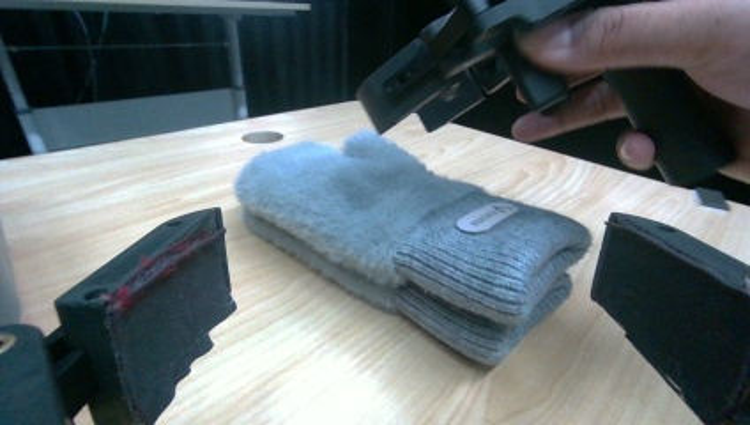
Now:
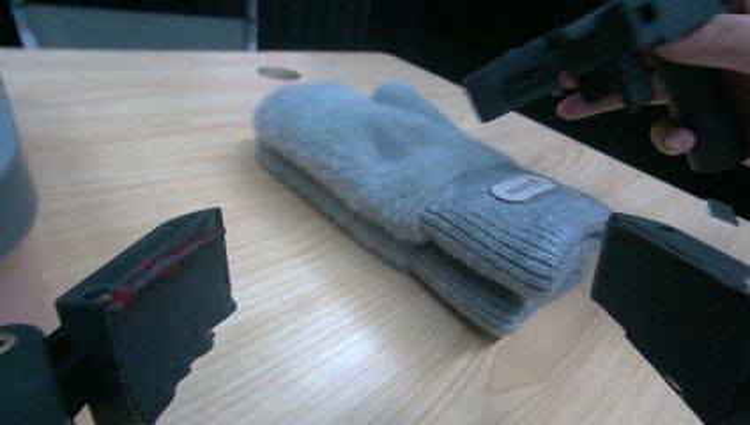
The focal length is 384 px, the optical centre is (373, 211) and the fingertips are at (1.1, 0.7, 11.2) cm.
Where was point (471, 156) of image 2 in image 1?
[437, 193]
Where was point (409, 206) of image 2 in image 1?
[382, 251]
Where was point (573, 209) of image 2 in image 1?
[536, 231]
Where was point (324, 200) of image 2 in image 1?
[309, 256]
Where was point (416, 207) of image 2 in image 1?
[389, 251]
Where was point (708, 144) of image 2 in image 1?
[674, 151]
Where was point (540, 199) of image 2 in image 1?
[503, 225]
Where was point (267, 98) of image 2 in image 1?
[245, 167]
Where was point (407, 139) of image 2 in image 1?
[375, 187]
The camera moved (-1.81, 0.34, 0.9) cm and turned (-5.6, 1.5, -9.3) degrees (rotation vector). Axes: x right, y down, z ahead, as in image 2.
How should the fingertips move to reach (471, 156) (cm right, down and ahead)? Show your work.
Same point in image 1: (437, 193)
Lens distortion: small
Corrected for the turn = (437, 193) rotated by (5.6, -1.5, 9.3) degrees = (432, 165)
Shift in x = 432 - 471 = -39 px
Pixels from centre = 432 - 373 = 59 px
Depth = (focal length * move right - pixels from centre * move ahead) / shift = (384 * (-1.81) - 59 * 0.9) / (-39) = (-695.04 - 53.1) / (-39) = -748.14 / (-39) = 19.2 cm
Right of the camera = (x - centre x) * depth / focal length = (471 - 373) * 19.2 / 384 = 4.9 cm
Down from the camera = (y - centre y) * depth / focal length = (156 - 211) * 19.2 / 384 = -2.8 cm
From the fingertips = (right, down, depth) - fingertips = (4.9, -2.8, 19.2) - (1.1, 0.7, 11.2) = (3.8, -3.5, 8.0) cm
Between the fingers? no
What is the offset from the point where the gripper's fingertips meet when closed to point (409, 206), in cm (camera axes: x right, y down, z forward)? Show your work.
Same point in image 1: (382, 251)
Lens distortion: small
Corrected for the turn = (382, 251) rotated by (5.6, -1.5, 9.3) degrees = (368, 214)
Shift in x = 368 - 409 = -41 px
Pixels from centre = 368 - 373 = -5 px
Depth = (focal length * move right - pixels from centre * move ahead) / shift = (384 * (-1.81) - (-5) * 0.9) / (-41) = (-695.04 - (-4.5)) / (-41) = -690.54 / (-41) = 16.8 cm
Right of the camera = (x - centre x) * depth / focal length = (409 - 373) * 16.8 / 384 = 1.6 cm
Down from the camera = (y - centre y) * depth / focal length = (206 - 211) * 16.8 / 384 = -0.2 cm
From the fingertips = (right, down, depth) - fingertips = (1.6, -0.2, 16.8) - (1.1, 0.7, 11.2) = (0.5, -0.9, 5.6) cm
Between the fingers? no
